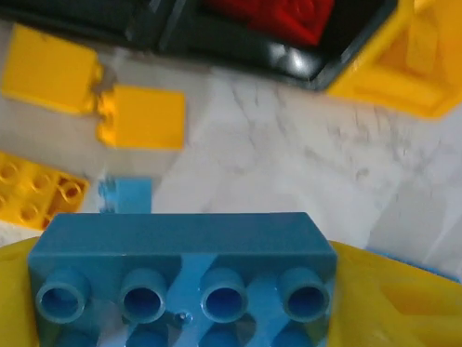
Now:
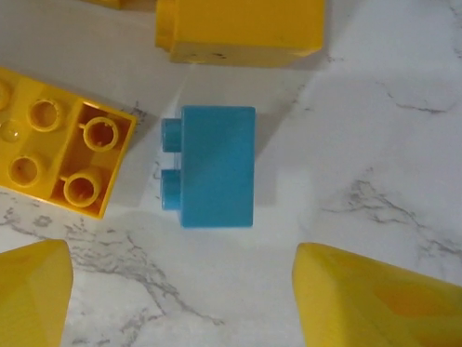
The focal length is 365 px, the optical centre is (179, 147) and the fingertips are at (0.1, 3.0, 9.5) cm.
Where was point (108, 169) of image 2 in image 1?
[72, 210]
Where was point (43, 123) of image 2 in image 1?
[38, 187]
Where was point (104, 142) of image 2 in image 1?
[71, 196]
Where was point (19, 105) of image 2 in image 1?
[24, 177]
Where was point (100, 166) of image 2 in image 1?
[68, 209]
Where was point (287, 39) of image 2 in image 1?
[166, 145]
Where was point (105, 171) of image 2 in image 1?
[71, 211]
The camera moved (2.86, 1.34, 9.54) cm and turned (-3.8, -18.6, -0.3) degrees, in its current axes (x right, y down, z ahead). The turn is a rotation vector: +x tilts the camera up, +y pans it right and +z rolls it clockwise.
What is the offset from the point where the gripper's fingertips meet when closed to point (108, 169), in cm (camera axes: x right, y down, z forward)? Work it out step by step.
Same point in image 1: (72, 210)
Lens distortion: small
Corrected for the turn = (72, 210) rotated by (3.8, 18.6, 0.3) degrees = (194, 183)
Disparity in x = 194 - 108 = 86 px
Pixels from centre = 194 - 179 = 15 px
Depth = (focal length * move right - pixels from centre * move ahead) / disparity = (365 * 2.86 - 15 * 9.54) / 86 = (1043.9 - 143.1) / 86 = 900.8 / 86 = 10.5 cm
Right of the camera = (x - centre x) * depth / focal length = (108 - 179) * 10.5 / 365 = -2.0 cm
Down from the camera = (y - centre y) * depth / focal length = (169 - 147) * 10.5 / 365 = 0.6 cm
Offset = (right, down, depth) - fingertips = (-2.0, 0.6, 10.5) - (0.1, 3.0, 9.5) = (-2.1, -2.4, 1.0) cm
Is that point where the fingertips would close? no
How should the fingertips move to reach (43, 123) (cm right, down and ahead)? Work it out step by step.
Same point in image 1: (38, 187)
Lens distortion: small
Corrected for the turn = (38, 187) rotated by (3.8, 18.6, 0.3) degrees = (163, 160)
Disparity in x = 163 - 43 = 120 px
Pixels from centre = 163 - 179 = -16 px
Depth = (focal length * move right - pixels from centre * move ahead) / disparity = (365 * 2.86 - (-16) * 9.54) / 120 = (1043.9 - (-152.64)) / 120 = 1196.54 / 120 = 10.0 cm
Right of the camera = (x - centre x) * depth / focal length = (43 - 179) * 10.0 / 365 = -3.7 cm
Down from the camera = (y - centre y) * depth / focal length = (123 - 147) * 10.0 / 365 = -0.7 cm
Offset = (right, down, depth) - fingertips = (-3.7, -0.7, 10.0) - (0.1, 3.0, 9.5) = (-3.8, -3.7, 0.5) cm
Is that point where the fingertips would close? no
